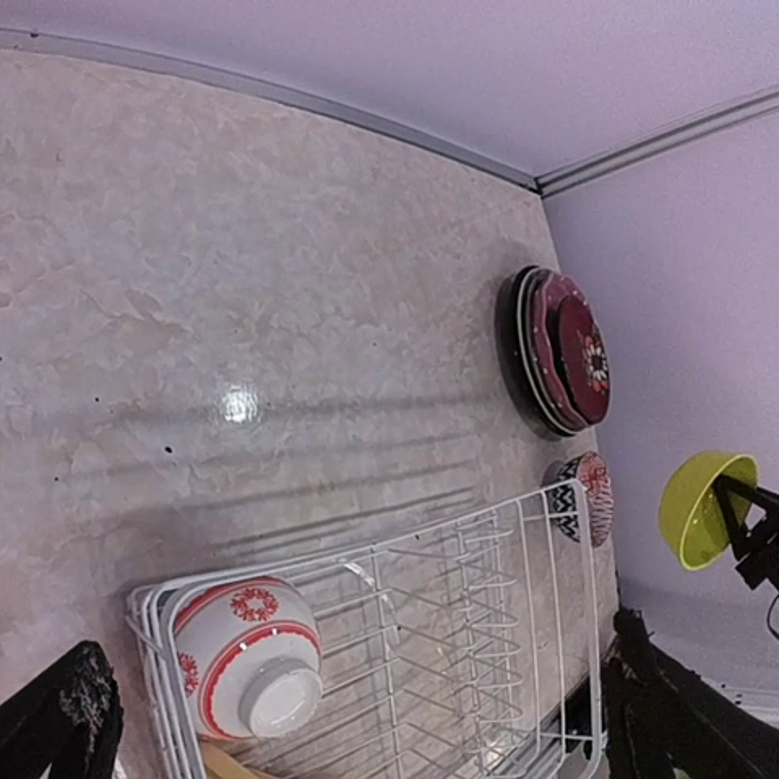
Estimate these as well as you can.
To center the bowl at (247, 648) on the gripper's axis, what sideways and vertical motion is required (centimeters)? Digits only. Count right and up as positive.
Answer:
-5.3, -15.2
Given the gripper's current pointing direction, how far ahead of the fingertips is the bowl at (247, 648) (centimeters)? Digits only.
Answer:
12.5
